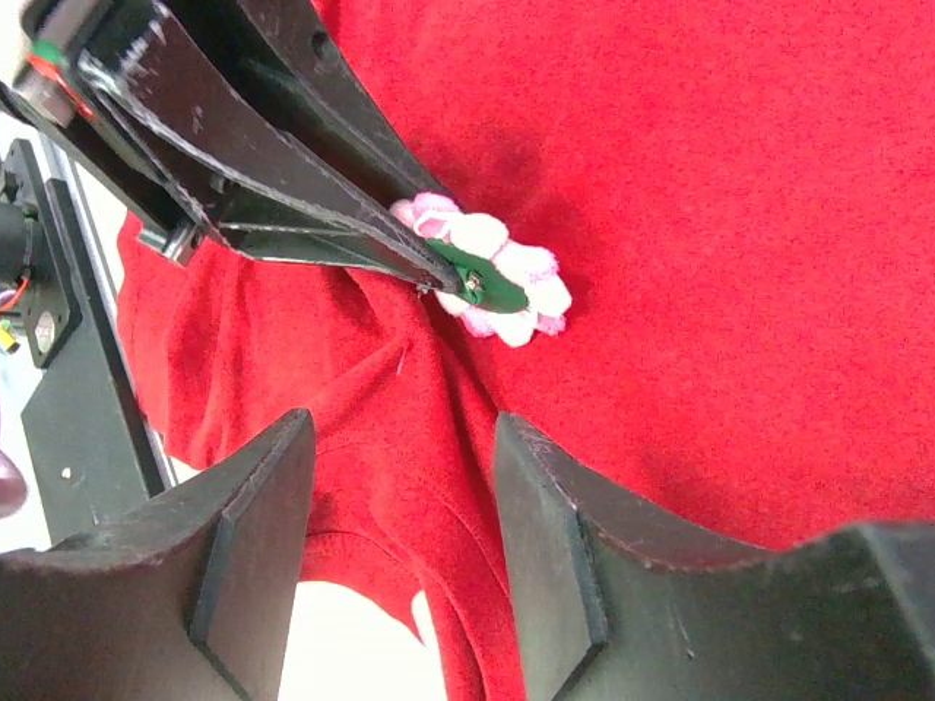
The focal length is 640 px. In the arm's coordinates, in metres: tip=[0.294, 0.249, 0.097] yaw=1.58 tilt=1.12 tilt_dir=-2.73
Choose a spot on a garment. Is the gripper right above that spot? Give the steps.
Garment: at (761, 161)
Going straight down, the gripper lands at: (560, 423)
Error right in the picture ~ 0.065 m
Error up in the picture ~ 0.075 m
Picture right, in the arm's axes = (cos(yaw), sin(yaw)) = (cos(1.58), sin(1.58)) = (-0.009, 1.000)
Picture up, in the arm's axes = (-sin(yaw), cos(yaw)) = (-1.000, -0.009)
Move = error right * picture right + error up * picture up = 0.065 * (-0.009, 1.000) + 0.075 * (-1.000, -0.009) = (-0.076, 0.064) m
New position = tip + move = (0.294, 0.249) + (-0.076, 0.064) = (0.218, 0.313) m
Length of the move = sqrt((-0.076)**2 + 0.064**2) = 0.099 m
Lined up (within 0.02 m)? 0.099 >= 0.02, so no
